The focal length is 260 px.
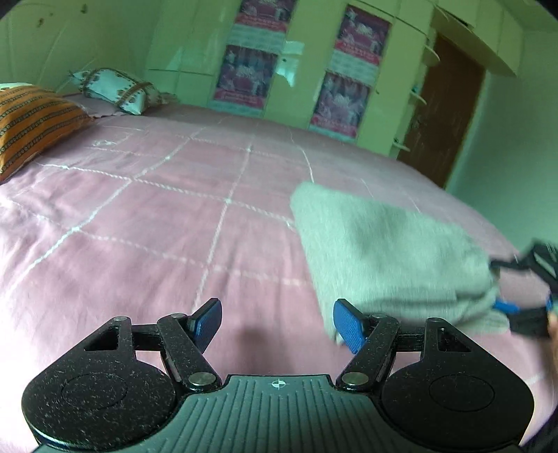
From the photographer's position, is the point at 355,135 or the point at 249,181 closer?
the point at 249,181

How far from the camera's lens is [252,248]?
0.26 meters

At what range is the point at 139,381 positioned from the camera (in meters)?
0.05

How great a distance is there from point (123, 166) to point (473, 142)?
341.4 cm

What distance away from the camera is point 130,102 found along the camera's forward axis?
2.348 ft

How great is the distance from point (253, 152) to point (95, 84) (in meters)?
0.69

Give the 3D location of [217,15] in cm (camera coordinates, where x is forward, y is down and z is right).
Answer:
(138.0, -163.3, -42.7)

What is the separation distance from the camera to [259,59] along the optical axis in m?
1.61

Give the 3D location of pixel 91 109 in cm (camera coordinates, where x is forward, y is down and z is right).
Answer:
(62.2, -41.7, -59.9)

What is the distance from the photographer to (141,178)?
0.33 metres

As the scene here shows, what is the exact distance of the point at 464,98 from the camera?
209.1cm

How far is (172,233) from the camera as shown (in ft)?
0.80

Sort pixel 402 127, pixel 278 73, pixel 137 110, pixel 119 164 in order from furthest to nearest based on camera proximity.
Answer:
pixel 402 127 > pixel 278 73 > pixel 137 110 > pixel 119 164

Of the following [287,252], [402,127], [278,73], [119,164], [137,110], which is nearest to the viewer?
[287,252]

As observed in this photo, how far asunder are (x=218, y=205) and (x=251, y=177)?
0.451 ft

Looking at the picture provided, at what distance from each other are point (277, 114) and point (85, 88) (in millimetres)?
1458

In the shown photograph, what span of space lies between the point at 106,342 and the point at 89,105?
0.93 metres

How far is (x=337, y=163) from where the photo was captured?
70.0 centimetres

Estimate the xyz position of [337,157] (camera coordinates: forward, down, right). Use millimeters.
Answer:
(786, -250, 198)

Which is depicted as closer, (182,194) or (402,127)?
(182,194)

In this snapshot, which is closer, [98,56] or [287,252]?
[287,252]

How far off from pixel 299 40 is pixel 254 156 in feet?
5.33

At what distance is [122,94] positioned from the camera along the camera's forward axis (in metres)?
0.70
